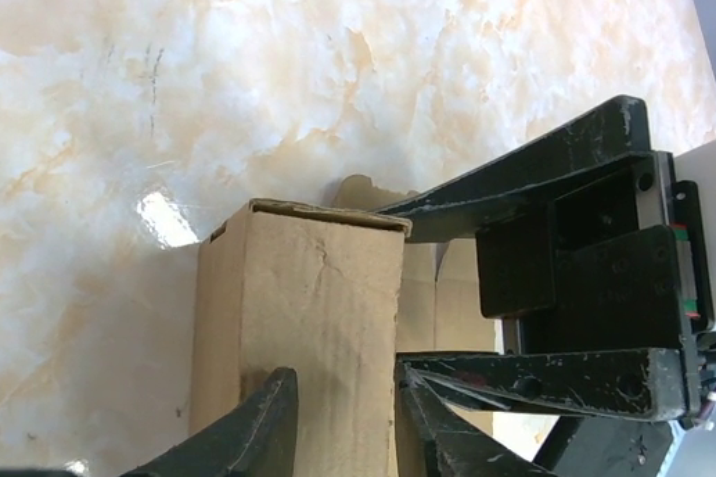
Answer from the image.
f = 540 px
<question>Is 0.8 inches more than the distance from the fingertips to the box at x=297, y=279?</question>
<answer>no</answer>
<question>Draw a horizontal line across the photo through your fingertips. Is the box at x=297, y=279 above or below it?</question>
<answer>above</answer>
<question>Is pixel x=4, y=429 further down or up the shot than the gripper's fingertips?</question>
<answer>down</answer>
